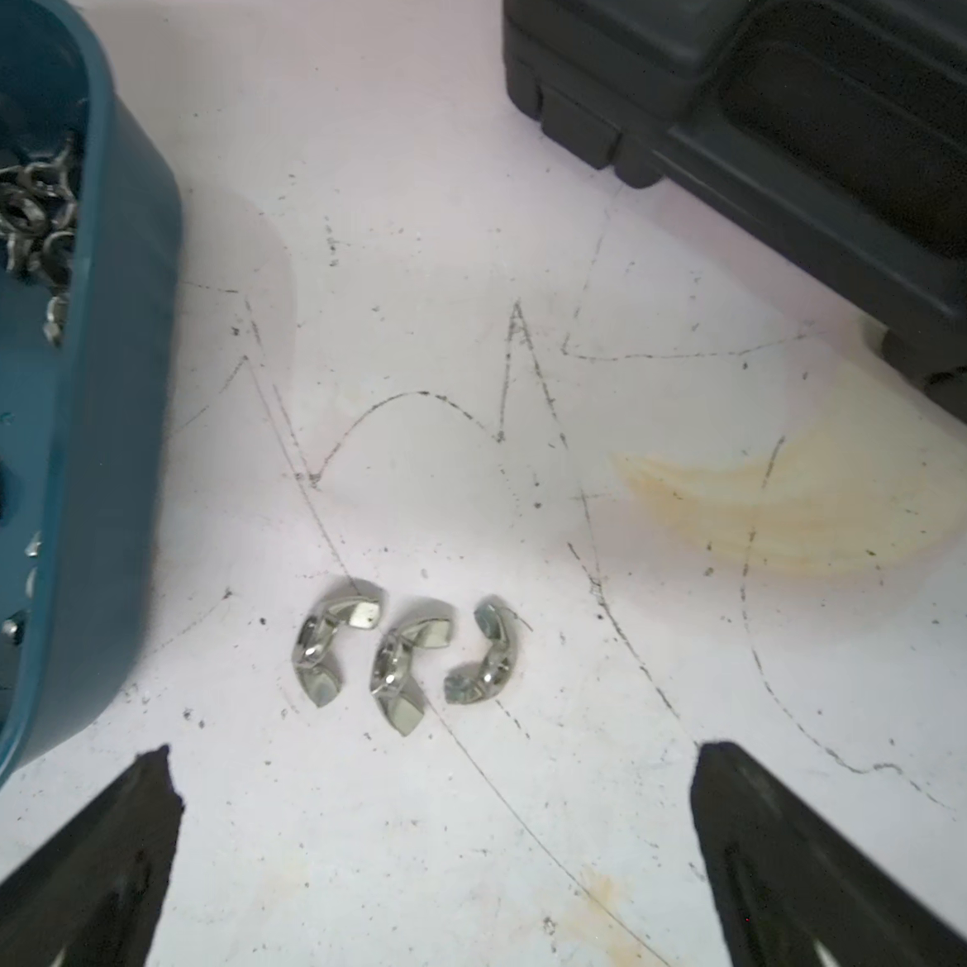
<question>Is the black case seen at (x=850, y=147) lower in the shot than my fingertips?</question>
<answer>no</answer>
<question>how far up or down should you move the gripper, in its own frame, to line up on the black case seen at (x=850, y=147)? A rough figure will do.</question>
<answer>9 cm up</answer>
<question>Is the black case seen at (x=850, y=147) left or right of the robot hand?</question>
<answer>right</answer>
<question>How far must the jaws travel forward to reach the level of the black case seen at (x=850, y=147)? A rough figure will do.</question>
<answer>14 cm</answer>
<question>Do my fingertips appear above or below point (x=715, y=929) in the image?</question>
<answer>above</answer>
